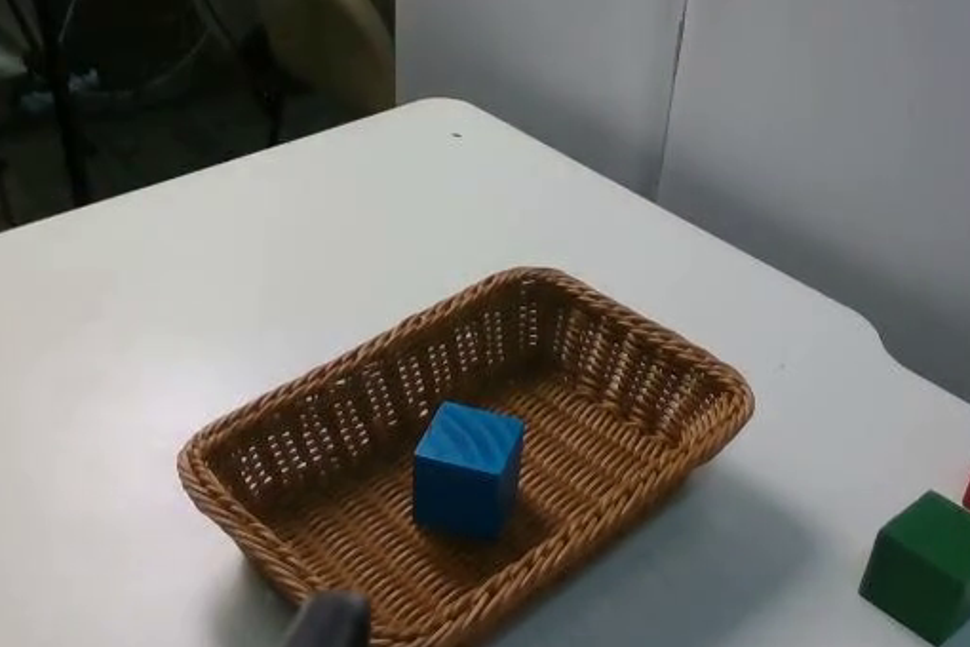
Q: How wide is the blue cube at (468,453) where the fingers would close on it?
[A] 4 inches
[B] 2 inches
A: B
